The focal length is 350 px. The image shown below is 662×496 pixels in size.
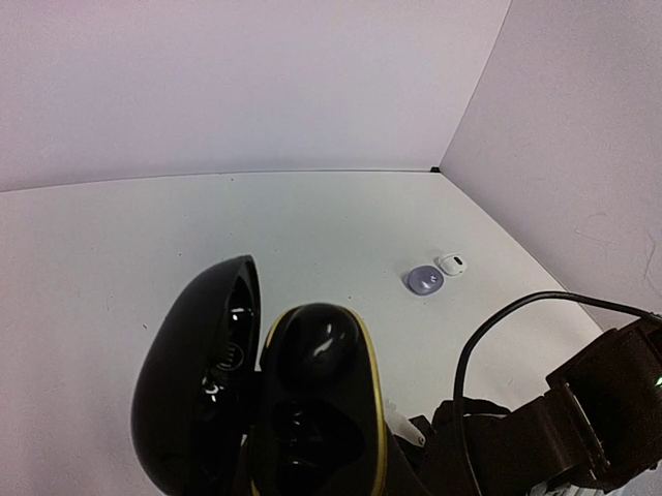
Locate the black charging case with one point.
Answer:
[322, 414]

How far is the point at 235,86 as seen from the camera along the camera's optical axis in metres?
0.566

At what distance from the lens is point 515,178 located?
810mm

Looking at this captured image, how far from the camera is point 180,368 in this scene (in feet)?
0.183

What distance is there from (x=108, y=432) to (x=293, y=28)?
0.636 meters

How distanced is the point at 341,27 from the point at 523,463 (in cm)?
67.8

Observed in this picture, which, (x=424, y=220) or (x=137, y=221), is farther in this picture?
(x=424, y=220)

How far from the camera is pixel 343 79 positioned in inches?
25.94

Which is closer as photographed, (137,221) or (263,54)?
(137,221)

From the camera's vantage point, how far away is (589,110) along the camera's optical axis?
60.6 centimetres

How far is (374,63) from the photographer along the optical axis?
66.4 centimetres

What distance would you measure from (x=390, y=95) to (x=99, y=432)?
2.612ft

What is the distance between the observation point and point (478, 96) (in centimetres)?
85.1

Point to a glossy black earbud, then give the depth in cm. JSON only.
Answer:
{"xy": [316, 346], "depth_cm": 7.0}

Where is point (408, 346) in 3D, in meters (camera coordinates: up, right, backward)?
(-0.138, 0.114, -0.439)

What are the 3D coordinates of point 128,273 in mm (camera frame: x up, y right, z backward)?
(-40, -245, -402)

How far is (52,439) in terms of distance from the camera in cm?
22.1

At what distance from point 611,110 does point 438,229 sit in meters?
0.508
